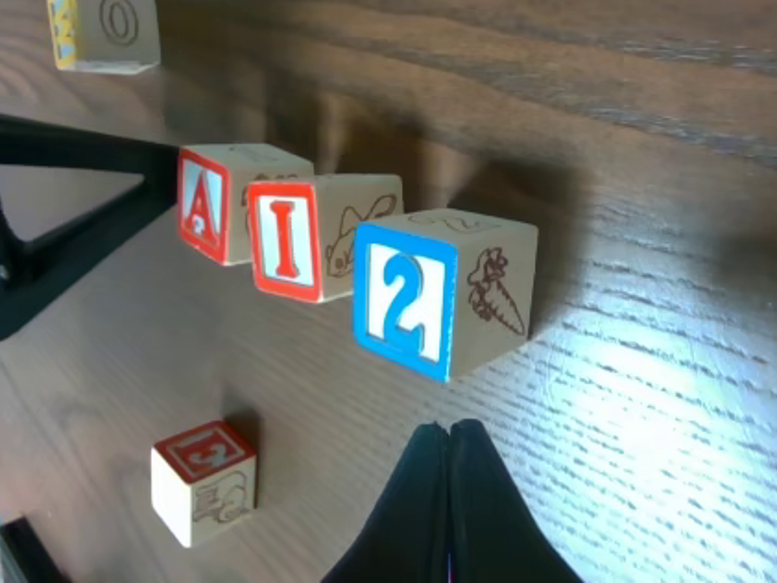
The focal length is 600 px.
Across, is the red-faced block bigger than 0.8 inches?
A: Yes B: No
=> A: Yes
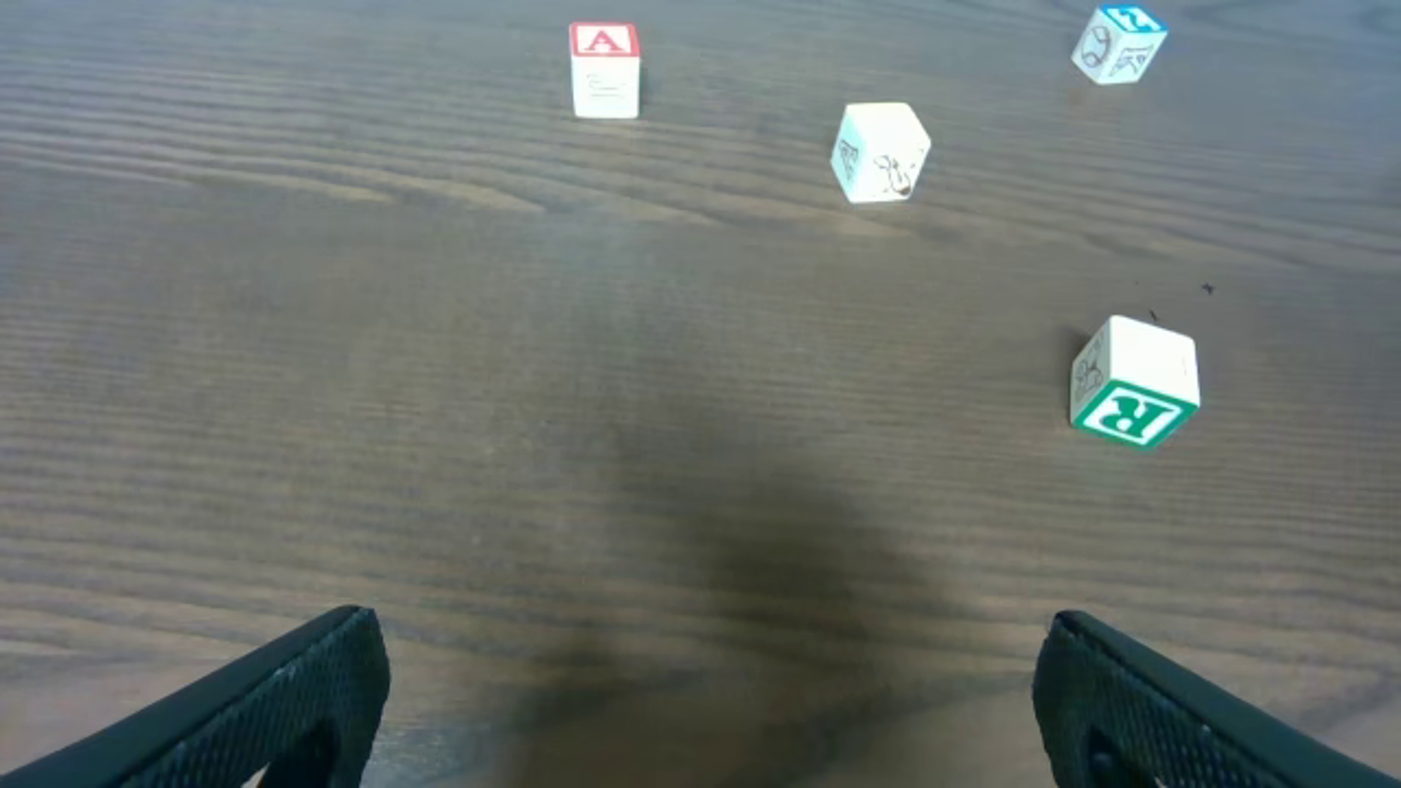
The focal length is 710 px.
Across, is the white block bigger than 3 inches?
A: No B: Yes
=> A: No
